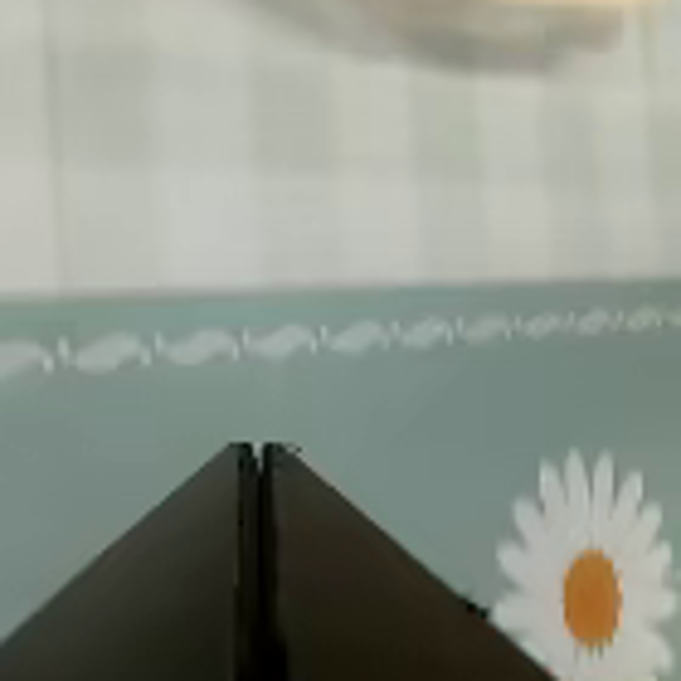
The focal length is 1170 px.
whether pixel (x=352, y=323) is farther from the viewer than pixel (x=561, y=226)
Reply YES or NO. NO
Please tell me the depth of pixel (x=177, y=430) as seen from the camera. about 37.8 cm
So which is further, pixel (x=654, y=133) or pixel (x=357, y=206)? pixel (x=654, y=133)
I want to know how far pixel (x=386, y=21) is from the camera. about 45.1 cm
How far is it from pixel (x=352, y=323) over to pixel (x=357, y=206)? about 4.4 cm
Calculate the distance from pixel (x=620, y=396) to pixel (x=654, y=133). about 12.9 cm
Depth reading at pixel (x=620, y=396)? about 52.7 cm
